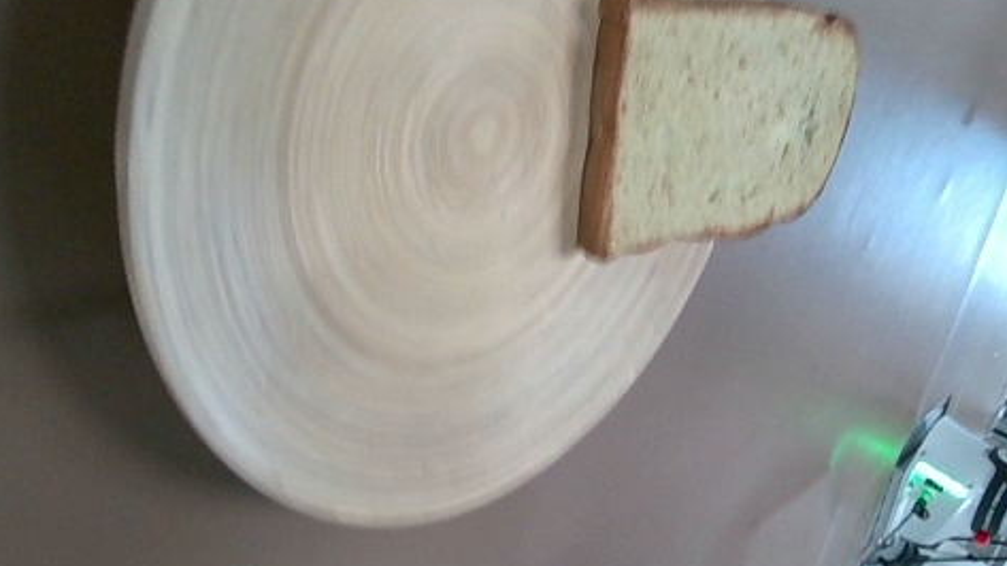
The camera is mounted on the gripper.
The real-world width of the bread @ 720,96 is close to 109 millimeters.
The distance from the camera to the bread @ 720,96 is 367 millimeters.
